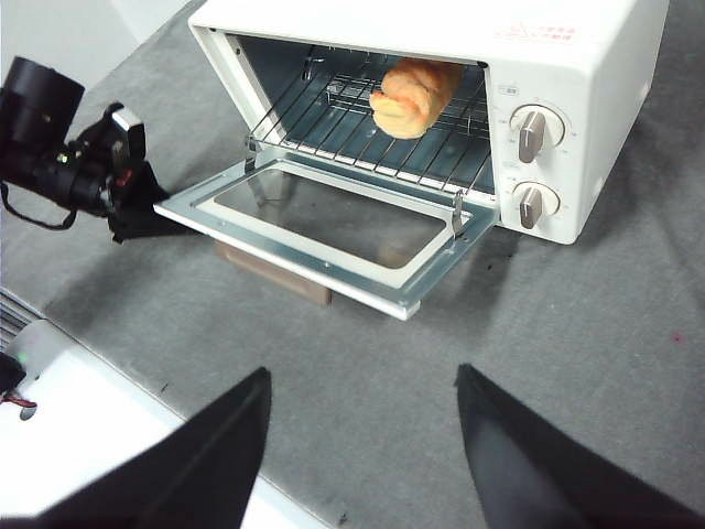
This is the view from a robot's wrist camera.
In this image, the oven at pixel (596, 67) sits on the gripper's right.
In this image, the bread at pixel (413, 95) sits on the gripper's right.
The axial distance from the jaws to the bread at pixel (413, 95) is 33 cm.
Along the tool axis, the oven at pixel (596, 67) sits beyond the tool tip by 21 cm.
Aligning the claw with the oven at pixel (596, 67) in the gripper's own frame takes 14 cm to the right and 7 cm up.
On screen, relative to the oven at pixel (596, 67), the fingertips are lower.
